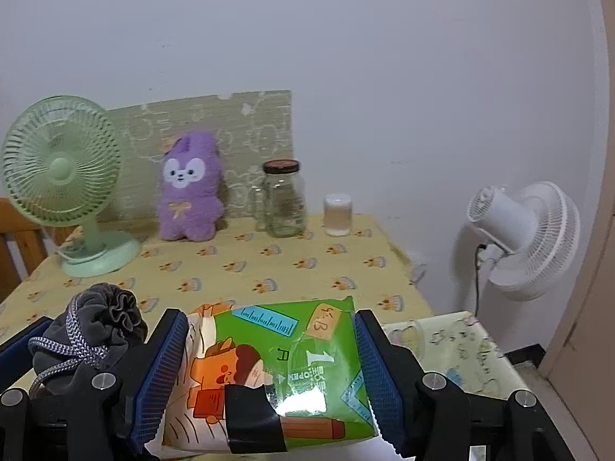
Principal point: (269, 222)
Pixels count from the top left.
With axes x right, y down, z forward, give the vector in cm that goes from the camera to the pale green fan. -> (-30.9, -10.9, 41.5)
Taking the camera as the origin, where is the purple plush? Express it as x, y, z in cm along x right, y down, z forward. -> (-15.2, -5.1, 62.2)
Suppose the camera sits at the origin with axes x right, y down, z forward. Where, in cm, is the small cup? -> (13.1, -5.0, 61.0)
